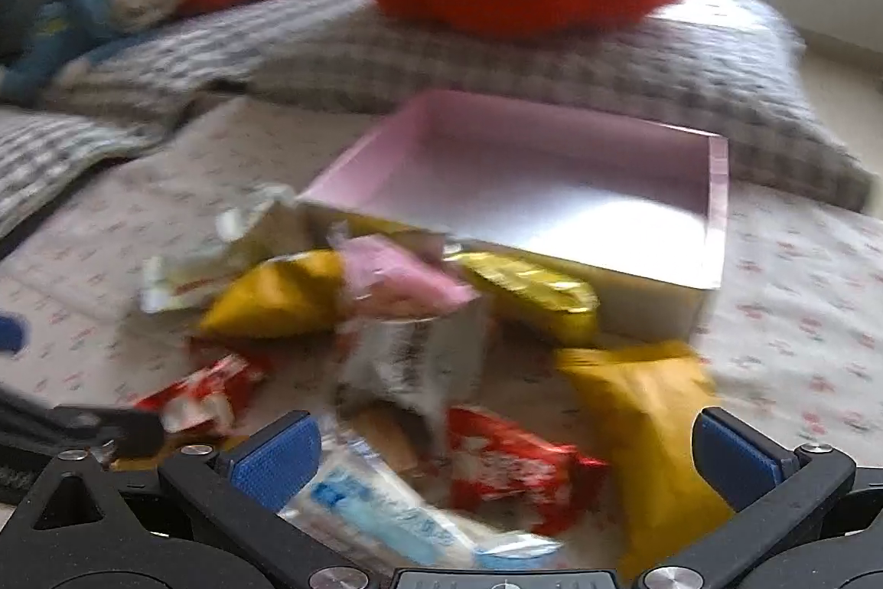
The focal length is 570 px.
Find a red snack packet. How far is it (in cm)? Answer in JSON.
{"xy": [500, 457], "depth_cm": 22.1}
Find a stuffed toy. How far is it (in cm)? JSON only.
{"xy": [113, 14], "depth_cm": 57.1}
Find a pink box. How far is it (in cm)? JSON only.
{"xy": [614, 201], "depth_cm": 42.5}
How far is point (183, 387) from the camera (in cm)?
24.3
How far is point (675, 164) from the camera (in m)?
0.44
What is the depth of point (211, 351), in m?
0.27
